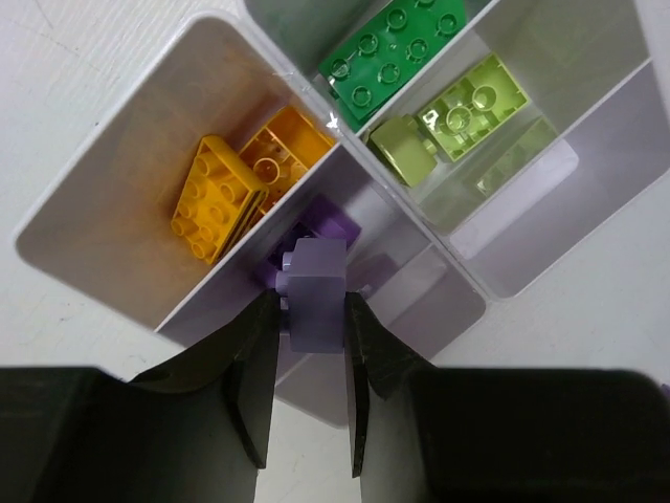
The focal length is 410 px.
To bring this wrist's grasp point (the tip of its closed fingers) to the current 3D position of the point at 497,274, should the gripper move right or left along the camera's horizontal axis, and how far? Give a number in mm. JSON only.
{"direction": "right", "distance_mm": 90}

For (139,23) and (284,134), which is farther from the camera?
(139,23)

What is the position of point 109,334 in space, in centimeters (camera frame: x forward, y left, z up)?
(27.4, 14.6, -5.3)

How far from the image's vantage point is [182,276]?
187 mm

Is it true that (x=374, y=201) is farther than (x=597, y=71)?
Yes

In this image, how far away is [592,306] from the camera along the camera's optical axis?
0.823 ft

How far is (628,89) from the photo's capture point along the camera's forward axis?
0.159 metres

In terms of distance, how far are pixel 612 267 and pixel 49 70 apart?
356 millimetres

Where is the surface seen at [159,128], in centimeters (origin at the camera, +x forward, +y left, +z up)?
(13.3, 5.5, 4.1)

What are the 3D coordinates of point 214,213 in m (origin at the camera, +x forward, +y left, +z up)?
(0.190, 0.052, 0.020)

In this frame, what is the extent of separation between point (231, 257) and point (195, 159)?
0.057m

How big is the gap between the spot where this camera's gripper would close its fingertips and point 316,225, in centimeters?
7.0

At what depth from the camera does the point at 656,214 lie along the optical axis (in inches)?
9.35

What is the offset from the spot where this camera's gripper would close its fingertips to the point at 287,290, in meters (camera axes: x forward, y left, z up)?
(-0.009, 0.008, 0.005)

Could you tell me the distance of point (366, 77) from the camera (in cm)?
18.9

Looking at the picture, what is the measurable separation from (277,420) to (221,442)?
0.744 ft

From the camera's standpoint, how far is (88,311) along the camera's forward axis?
271 millimetres

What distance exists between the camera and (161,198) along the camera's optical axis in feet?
0.610

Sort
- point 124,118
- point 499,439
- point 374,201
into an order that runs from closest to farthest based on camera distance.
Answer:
point 499,439 < point 124,118 < point 374,201

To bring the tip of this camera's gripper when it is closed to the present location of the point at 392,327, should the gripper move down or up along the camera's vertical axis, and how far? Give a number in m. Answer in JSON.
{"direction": "down", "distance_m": 0.028}

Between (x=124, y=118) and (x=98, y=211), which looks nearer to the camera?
(x=124, y=118)

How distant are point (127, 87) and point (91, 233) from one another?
0.136m

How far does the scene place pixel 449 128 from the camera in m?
0.209

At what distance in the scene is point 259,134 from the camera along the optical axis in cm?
19.3

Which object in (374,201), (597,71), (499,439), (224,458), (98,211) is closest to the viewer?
(499,439)

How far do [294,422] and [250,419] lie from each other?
0.203 metres

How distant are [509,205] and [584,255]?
0.057 meters
